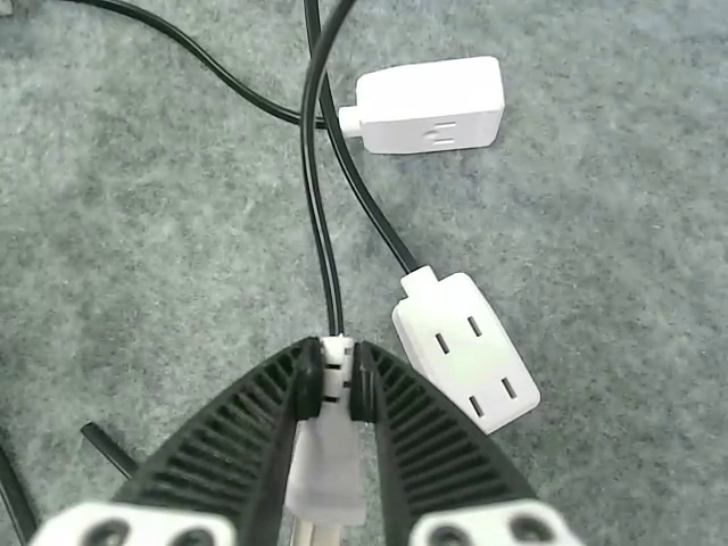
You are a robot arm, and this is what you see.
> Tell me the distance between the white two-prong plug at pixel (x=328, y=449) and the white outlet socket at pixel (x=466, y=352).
Approximately 2.4 inches.
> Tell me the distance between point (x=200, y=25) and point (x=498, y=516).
Approximately 8.1 inches.
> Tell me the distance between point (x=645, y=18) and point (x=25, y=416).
Approximately 11.2 inches.
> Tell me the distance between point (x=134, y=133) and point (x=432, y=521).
Approximately 7.0 inches.
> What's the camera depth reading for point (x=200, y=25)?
Approximately 8.2 inches.
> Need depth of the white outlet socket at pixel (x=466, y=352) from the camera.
Approximately 6.5 inches.
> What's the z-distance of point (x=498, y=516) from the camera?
Approximately 3.0 inches.
